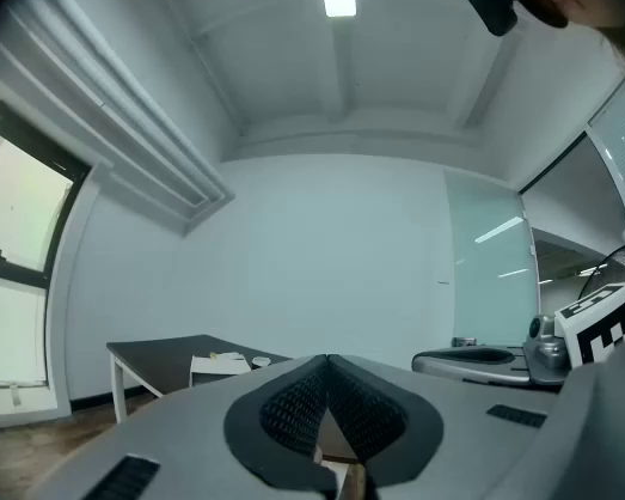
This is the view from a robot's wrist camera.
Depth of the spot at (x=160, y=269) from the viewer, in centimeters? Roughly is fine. 151 cm
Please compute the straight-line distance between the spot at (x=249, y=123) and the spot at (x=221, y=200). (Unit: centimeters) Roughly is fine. 146 cm
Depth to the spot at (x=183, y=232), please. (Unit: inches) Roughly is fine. 70 in
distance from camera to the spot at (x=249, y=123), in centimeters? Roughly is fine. 239 cm
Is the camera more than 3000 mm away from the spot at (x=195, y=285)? no
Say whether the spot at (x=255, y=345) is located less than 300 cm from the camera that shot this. yes
